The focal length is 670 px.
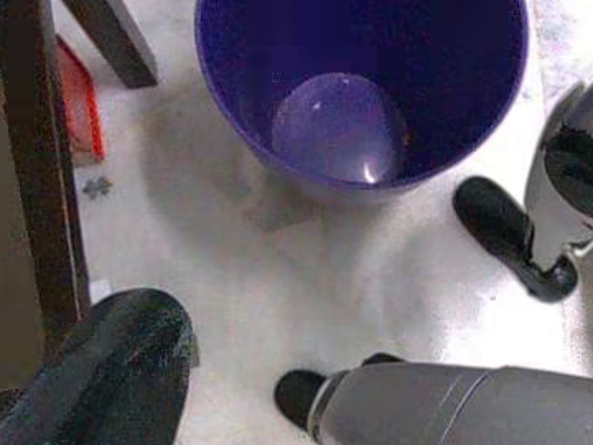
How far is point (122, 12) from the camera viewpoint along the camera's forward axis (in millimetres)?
693

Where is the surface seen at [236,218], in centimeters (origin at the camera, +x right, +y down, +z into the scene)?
(-6.8, -0.3, 78.1)

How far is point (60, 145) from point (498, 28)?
1.232 ft

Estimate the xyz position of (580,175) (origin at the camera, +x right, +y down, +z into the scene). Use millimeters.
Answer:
(209, -35, 480)

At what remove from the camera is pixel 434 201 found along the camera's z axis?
2.579ft

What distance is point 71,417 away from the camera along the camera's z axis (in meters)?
0.067

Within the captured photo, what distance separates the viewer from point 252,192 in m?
0.787

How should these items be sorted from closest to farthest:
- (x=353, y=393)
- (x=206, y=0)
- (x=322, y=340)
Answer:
(x=353, y=393) < (x=206, y=0) < (x=322, y=340)

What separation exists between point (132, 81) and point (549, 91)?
0.495m

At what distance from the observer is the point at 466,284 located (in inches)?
30.13

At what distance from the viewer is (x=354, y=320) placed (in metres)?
0.756

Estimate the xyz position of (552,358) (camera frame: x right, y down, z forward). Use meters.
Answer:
(0.299, 0.159, 0.748)

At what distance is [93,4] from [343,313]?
1.313 feet

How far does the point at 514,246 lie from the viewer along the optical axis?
0.708 m

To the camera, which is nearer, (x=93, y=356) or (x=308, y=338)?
(x=93, y=356)

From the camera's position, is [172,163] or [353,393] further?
[172,163]

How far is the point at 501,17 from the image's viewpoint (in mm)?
573

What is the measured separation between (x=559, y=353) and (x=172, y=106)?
536mm

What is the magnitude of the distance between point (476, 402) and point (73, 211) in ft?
0.930

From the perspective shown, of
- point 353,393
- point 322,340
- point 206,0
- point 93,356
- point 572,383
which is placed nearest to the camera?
point 93,356

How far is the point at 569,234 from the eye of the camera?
0.564 meters

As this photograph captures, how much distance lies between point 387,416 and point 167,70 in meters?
0.605

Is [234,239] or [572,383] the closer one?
[572,383]
